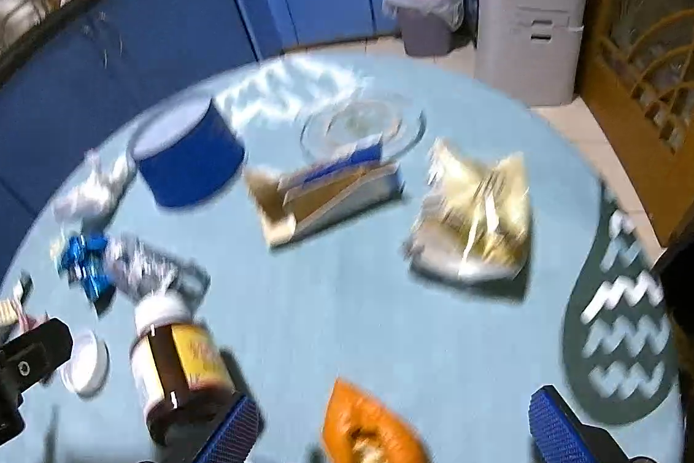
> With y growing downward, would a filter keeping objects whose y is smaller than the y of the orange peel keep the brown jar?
Yes.
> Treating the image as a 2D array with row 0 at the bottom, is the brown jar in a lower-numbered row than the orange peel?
No.
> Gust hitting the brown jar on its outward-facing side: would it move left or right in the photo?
Right.
